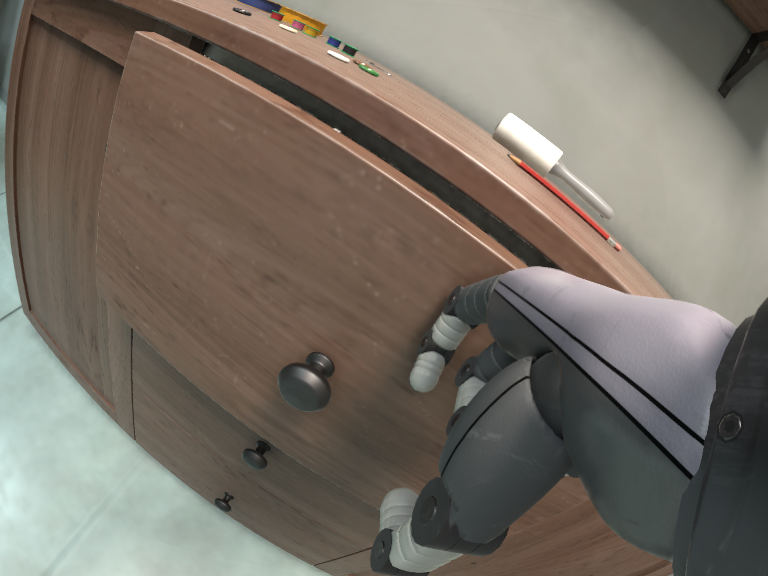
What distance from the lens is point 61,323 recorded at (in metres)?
0.516

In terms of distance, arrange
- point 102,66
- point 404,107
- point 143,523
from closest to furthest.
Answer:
point 404,107 < point 102,66 < point 143,523

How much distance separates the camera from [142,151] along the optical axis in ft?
0.646

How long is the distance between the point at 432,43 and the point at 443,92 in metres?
0.102

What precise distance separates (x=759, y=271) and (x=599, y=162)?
51.2 centimetres

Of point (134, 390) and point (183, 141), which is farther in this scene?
point (134, 390)

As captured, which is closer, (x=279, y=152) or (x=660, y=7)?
(x=279, y=152)

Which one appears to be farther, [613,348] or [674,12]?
[674,12]

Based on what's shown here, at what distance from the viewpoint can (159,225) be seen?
0.720 ft

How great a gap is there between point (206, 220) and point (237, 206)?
0.029 meters

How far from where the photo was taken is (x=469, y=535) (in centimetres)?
7.4

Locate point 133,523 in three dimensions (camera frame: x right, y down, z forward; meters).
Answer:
(-0.523, 0.491, 0.523)

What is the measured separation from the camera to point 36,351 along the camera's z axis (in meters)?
0.617

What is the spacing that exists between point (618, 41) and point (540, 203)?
583 millimetres

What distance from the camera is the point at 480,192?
0.200m

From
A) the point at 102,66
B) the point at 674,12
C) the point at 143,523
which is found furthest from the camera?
the point at 143,523

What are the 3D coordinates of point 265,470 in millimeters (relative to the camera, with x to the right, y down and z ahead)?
(-163, 251, 442)

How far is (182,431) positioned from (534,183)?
0.579 meters

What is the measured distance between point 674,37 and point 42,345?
1.574 m

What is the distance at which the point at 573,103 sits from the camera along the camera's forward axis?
0.554 metres

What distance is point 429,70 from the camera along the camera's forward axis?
60.7 cm

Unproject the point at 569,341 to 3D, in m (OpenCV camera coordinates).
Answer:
(0.037, 0.011, 0.067)

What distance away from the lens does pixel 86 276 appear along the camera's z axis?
405 millimetres
